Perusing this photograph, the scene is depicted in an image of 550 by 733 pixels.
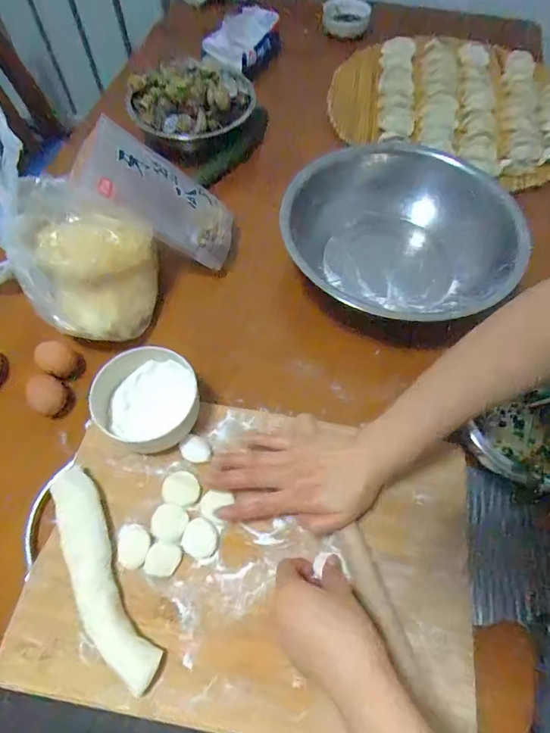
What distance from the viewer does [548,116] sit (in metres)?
0.749

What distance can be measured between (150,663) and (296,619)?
0.497 feet

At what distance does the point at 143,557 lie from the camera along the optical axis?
16.96 inches

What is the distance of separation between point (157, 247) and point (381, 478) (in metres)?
0.384

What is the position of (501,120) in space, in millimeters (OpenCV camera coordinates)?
(381, -415, 747)

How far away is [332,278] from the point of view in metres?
0.612

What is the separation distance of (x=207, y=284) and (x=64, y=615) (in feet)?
1.306

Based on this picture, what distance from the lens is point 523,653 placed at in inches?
15.98

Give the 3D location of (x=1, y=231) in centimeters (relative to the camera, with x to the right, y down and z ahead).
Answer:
(-30.4, -15.1, 49.3)

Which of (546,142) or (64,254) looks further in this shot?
(546,142)

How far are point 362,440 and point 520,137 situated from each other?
0.603m

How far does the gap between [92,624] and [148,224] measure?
0.436m

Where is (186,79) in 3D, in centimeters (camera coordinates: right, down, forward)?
(-13.2, -43.0, 66.4)

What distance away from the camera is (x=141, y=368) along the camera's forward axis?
0.511 meters

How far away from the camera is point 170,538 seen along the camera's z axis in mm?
440

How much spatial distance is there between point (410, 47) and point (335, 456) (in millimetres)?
744

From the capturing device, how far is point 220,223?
600mm

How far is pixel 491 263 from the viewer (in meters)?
0.596

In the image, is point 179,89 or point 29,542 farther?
point 179,89

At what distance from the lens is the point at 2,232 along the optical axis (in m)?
0.492

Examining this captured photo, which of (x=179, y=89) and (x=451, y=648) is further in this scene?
(x=179, y=89)

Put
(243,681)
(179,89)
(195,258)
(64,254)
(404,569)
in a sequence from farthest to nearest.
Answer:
(179,89), (195,258), (64,254), (404,569), (243,681)

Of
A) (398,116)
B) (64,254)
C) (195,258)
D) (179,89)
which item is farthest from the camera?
(398,116)
